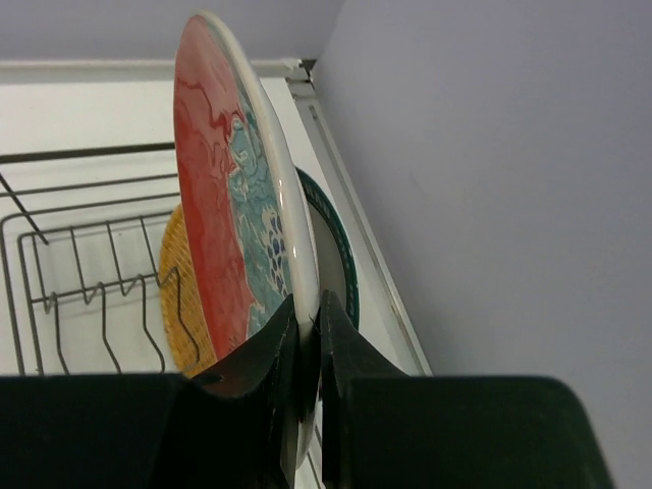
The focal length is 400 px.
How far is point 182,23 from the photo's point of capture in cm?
46.4

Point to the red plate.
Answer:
[219,224]

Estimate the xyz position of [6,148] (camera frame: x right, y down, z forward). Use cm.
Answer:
(-31.4, -9.7, 38.8)

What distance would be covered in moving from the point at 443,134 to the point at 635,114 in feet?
0.579

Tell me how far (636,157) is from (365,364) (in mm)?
300

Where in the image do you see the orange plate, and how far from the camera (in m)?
[175,295], 0.340 m

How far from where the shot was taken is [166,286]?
0.348 m

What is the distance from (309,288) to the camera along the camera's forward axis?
12.2cm

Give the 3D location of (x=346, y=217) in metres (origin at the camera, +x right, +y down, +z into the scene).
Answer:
(0.024, -0.038, 0.521)

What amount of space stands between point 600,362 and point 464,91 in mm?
271

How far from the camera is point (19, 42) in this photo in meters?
0.412

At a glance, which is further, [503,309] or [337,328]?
[503,309]

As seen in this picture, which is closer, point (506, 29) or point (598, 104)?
point (598, 104)

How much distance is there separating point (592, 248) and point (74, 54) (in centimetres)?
55.6

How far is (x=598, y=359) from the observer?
333 mm

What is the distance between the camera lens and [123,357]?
360 millimetres

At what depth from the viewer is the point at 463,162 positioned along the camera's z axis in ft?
1.343

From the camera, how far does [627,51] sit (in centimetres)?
27.0

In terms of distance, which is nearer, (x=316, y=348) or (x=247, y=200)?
(x=316, y=348)
